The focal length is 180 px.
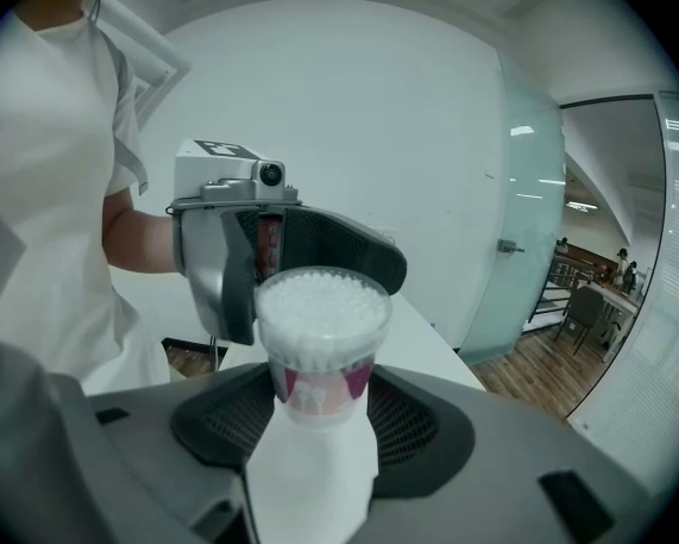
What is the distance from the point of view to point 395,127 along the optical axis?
2.560 ft

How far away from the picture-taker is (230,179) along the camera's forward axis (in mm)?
118

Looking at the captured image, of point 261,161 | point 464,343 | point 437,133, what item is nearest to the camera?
point 261,161

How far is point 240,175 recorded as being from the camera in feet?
0.42

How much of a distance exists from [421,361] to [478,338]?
119.4cm

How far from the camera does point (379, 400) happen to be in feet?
0.26

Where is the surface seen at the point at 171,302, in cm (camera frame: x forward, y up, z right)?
(100.3, -22.3, -124.1)

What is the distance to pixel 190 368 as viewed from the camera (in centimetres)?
106.5

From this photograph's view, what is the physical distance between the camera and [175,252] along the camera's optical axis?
10.2cm

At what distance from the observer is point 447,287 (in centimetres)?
113.2

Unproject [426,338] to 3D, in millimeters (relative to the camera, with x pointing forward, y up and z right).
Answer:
(502, -199, 266)

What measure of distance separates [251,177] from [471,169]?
125.9 centimetres

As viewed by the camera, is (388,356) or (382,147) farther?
(382,147)

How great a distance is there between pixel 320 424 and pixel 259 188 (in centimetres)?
17.0

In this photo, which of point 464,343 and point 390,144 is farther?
point 464,343

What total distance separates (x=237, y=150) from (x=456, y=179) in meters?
1.16

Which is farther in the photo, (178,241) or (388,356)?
(388,356)

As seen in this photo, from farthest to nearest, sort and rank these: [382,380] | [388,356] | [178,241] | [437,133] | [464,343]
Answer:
[464,343] > [437,133] > [388,356] > [178,241] > [382,380]

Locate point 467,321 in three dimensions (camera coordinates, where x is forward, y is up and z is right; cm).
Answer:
(127.3, -39.3, 104.7)

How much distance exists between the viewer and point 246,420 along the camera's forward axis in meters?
0.06

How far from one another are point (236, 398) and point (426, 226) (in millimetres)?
1113

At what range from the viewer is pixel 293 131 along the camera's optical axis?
0.75m

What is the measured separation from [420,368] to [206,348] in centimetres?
155.4
